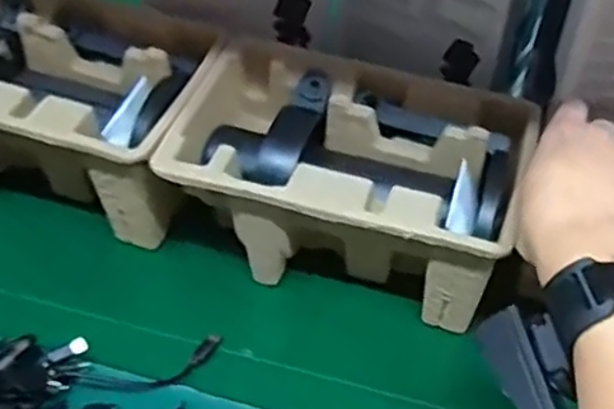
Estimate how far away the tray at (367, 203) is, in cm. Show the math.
Opposite edges: (151, 156), (512, 246)
Physical size ≈ 25.9 cm
Apparent size = sqrt((512 - 151)^2 + (246 - 156)^2) = 372 px
Focal length ≈ 740 px
Distance = focal length * physical size / apparent size = 740 * 25.9 / 372 = 51.5 cm
